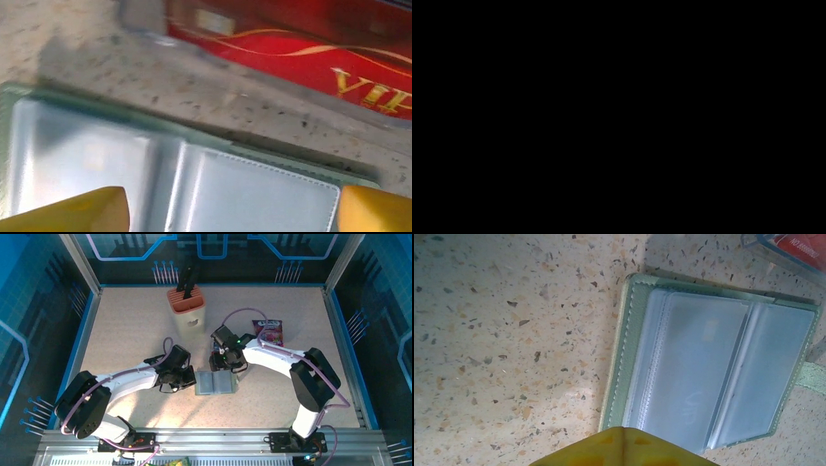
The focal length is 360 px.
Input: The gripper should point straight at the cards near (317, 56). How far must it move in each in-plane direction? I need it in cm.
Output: right: 2.4, up: 3.2
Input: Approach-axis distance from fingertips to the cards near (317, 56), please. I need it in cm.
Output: 2.4
